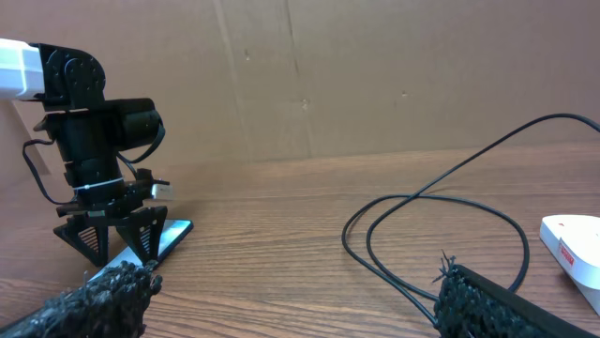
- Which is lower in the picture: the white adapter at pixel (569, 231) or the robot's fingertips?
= the robot's fingertips
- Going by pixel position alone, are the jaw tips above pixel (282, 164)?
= no
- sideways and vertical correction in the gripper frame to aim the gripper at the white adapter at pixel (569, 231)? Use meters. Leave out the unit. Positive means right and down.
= [0.264, 0.107]
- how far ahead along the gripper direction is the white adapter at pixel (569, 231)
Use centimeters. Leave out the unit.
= 17.2
